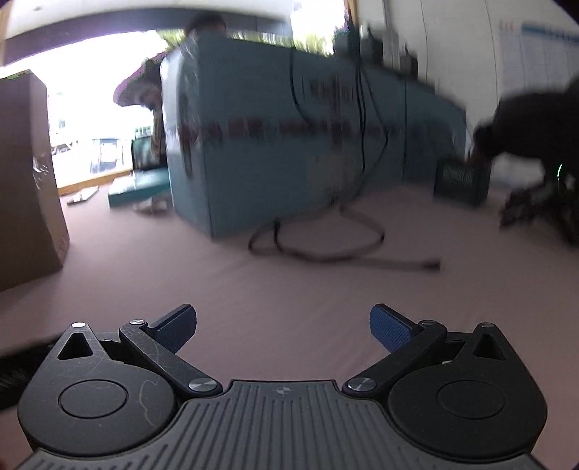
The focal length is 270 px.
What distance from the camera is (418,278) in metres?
0.265

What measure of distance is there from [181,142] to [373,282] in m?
0.301

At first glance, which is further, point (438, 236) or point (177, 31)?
point (177, 31)

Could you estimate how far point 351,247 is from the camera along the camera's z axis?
33.8 cm

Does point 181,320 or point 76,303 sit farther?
point 76,303

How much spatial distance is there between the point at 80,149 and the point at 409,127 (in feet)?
12.078

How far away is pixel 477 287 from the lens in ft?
0.779

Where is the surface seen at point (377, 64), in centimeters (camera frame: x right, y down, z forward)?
(20.0, -37.5, 45.4)

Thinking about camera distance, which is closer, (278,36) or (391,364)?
(391,364)

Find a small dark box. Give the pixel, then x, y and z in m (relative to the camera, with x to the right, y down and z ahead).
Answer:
[463, 181], at (0.400, -0.134, 0.487)

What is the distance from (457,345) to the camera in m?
0.074

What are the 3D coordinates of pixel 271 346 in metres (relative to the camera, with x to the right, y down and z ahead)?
(-0.008, 0.078, 0.192)

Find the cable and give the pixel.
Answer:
[327, 259]

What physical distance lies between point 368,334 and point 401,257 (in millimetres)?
145

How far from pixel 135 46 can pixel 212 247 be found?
374.0 centimetres

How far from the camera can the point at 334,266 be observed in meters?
0.296

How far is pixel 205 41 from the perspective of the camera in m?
0.257

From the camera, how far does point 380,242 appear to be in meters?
0.347

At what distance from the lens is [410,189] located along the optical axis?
24.07 inches
